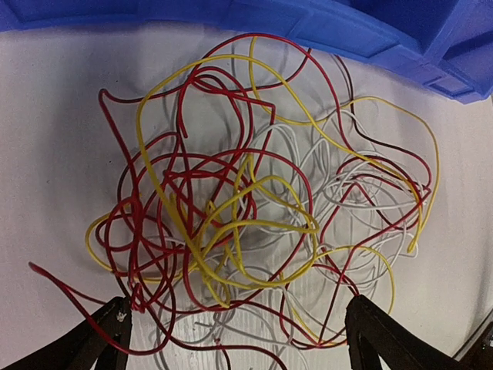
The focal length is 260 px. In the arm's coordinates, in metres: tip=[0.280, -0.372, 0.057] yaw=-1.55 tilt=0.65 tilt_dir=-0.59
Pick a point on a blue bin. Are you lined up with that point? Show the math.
Blue bin: at (435, 42)
Spot straight below the gripper: (205, 284)
Error right in the picture ~ 0.139 m
Error up in the picture ~ 0.153 m
Picture right, in the arm's axes = (cos(yaw), sin(yaw)) = (cos(-1.55), sin(-1.55)) = (0.021, -1.000)
Picture up, in the arm's axes = (-sin(yaw), cos(yaw)) = (1.000, 0.021)
Move = error right * picture right + error up * picture up = 0.139 * (0.021, -1.000) + 0.153 * (1.000, 0.021) = (0.156, -0.136) m
Target = tip + move = (0.280, -0.372) + (0.156, -0.136) = (0.436, -0.508) m
Length of the move = sqrt(0.156**2 + (-0.136)**2) = 0.207 m
Lined up (within 0.02 m)? 0.207 >= 0.02, so no
